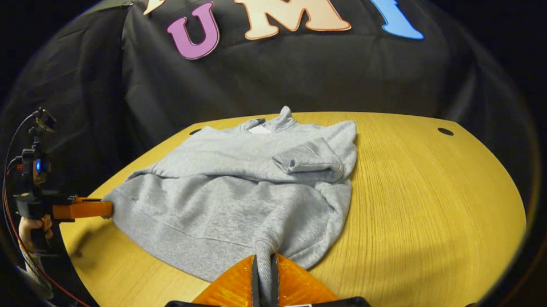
1. 0.4 metres: is the spot at x=260, y=204 farther than that from the camera? Return a boolean.
False
2. Compare the depth of the spot at x=378, y=127 and the spot at x=298, y=72; which is closer to the camera?
The spot at x=378, y=127
3. From the spot at x=298, y=72, how far is the spot at x=260, y=204 in m?
0.554 metres
4. Quick sanity check: the spot at x=282, y=165 more than 0.4 metres out from the camera? Return a boolean.
False
